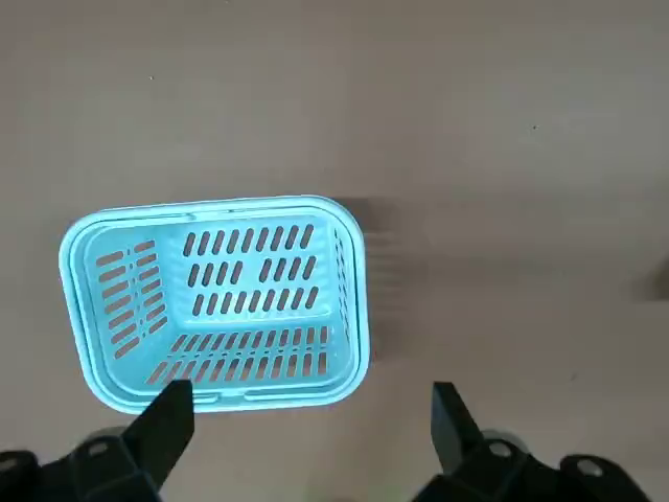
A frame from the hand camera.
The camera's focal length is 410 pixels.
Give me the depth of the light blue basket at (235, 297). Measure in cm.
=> 61.9 cm
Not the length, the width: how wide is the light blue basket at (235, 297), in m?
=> 0.321 m
